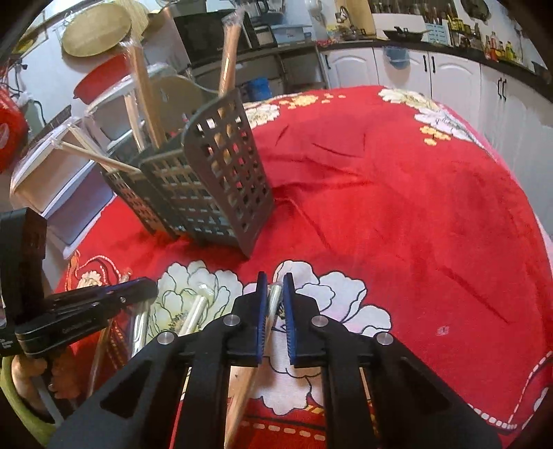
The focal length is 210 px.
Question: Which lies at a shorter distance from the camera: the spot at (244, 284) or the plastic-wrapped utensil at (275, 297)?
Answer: It's the plastic-wrapped utensil at (275, 297).

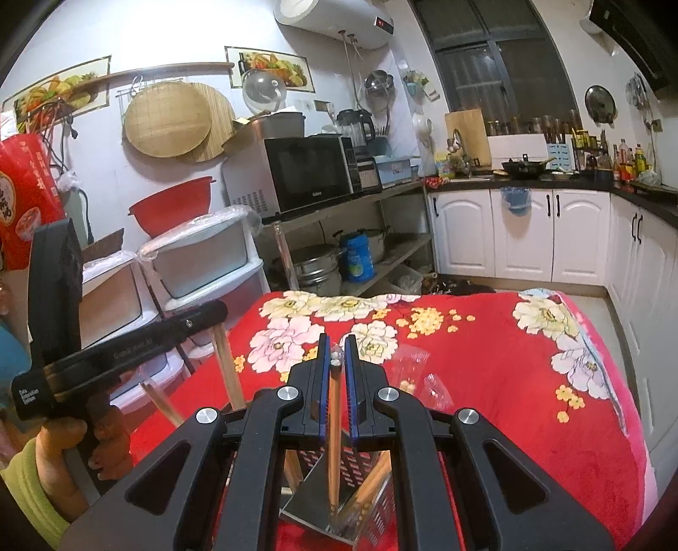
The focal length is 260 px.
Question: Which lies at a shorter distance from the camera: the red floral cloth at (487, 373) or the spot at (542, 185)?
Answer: It's the red floral cloth at (487, 373).

